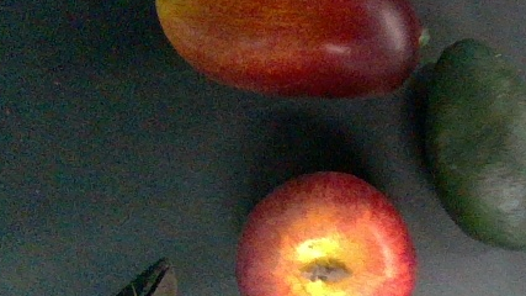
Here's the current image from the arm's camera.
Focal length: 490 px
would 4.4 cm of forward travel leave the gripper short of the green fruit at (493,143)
Yes
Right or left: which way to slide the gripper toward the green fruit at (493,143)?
I'd say right.
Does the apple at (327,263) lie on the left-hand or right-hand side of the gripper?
I'm going with left.
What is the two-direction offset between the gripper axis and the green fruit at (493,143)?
Shift 0.056 m right and 0.021 m down.
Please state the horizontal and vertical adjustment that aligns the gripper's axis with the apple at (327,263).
You'd move 0.012 m left and 0.053 m down.
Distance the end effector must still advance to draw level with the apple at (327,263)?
Estimated 0.066 m.
